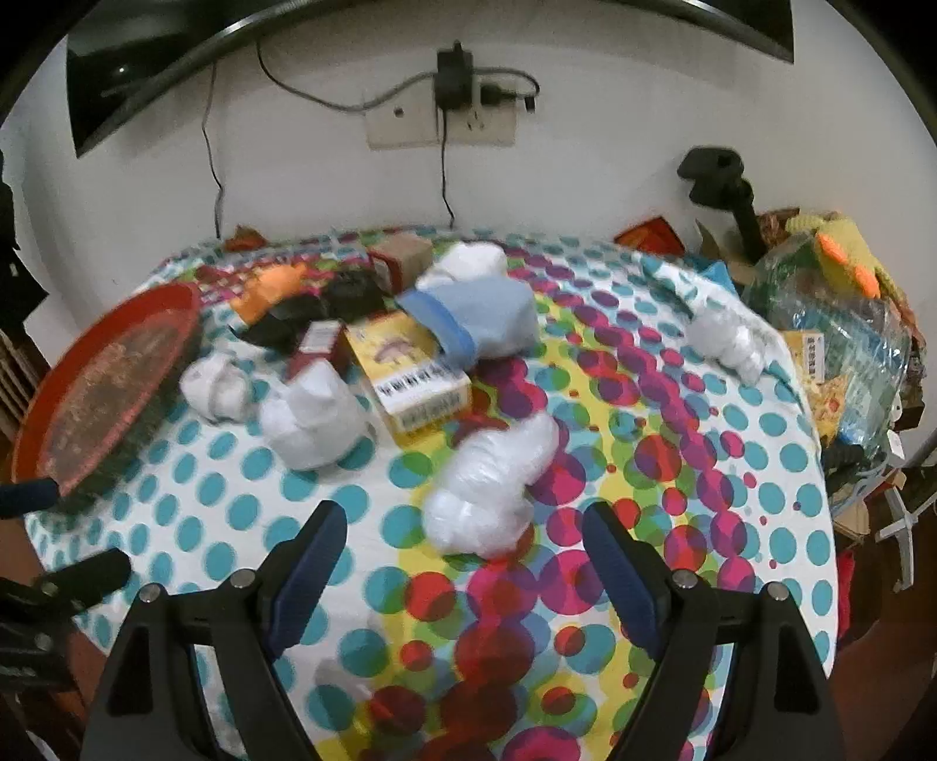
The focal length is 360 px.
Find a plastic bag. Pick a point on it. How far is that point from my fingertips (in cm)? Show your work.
Where the fingertips would meet: at (465, 503), depth: about 12.9 cm
Plastic bag: at (476, 508), depth: about 15.2 cm
Forward = object depth - fingertip depth = 15.2 - 12.9 = 2.3 cm
Right of the fingertips: about 0.5 cm
Down from the fingertips: about 0.9 cm
Total distance = sqrt(forward^2 + right^2 + down^2) = sqrt(2.3^2 + 0.5^2 + 0.9^2) = 2.5 cm
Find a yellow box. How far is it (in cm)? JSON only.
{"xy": [417, 389], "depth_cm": 19.6}
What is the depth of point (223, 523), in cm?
17.2
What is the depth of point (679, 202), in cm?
32.8
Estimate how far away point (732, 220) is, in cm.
32.1
